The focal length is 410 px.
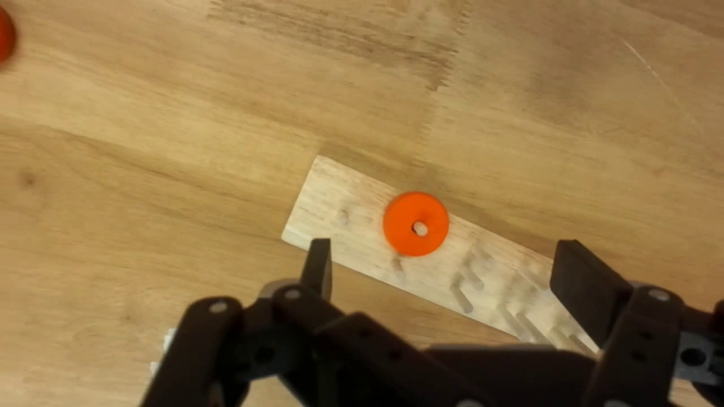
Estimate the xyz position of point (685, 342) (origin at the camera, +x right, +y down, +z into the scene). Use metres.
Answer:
(0.086, 0.037, 0.112)

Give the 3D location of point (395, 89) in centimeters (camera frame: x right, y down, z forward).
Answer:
(1.8, -6.6, 23.6)

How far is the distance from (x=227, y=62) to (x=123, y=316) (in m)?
0.16

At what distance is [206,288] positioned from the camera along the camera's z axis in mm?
249

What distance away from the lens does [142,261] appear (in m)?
0.24

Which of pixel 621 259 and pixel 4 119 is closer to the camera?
pixel 4 119

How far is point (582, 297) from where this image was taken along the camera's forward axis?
0.454ft

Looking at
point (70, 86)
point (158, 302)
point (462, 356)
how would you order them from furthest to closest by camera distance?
point (158, 302) > point (70, 86) > point (462, 356)

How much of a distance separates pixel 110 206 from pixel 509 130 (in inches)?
9.22

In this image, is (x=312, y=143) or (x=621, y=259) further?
(x=621, y=259)

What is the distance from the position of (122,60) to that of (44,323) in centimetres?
16.0

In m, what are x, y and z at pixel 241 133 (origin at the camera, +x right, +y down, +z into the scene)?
(-0.069, -0.041, 0.233)

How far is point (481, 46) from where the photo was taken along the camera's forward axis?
23.5cm

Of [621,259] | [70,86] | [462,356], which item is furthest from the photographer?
[621,259]

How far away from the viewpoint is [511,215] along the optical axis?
25.7 centimetres

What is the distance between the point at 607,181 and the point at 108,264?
0.30m

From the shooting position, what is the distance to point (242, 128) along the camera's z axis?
23.2 cm

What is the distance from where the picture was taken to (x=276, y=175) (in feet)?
0.79

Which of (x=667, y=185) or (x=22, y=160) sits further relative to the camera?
(x=667, y=185)

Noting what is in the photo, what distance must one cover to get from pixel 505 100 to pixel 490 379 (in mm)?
193

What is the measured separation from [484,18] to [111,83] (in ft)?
0.68

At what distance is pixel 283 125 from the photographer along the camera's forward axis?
23.4 centimetres

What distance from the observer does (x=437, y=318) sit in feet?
0.87
